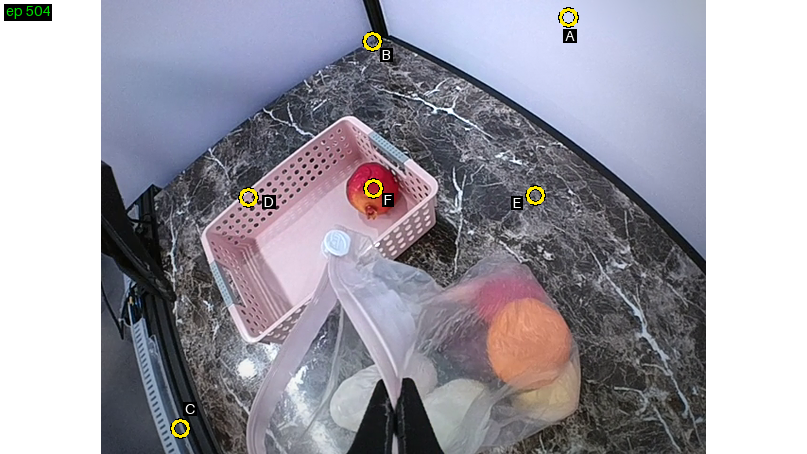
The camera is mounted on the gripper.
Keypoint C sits 363 millimeters from the camera.
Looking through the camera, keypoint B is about 735 millimeters away.
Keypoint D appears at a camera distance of 444 millimeters.
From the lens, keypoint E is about 433 millimeters away.
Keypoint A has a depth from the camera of 330 millimeters.
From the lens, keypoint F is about 422 millimeters away.
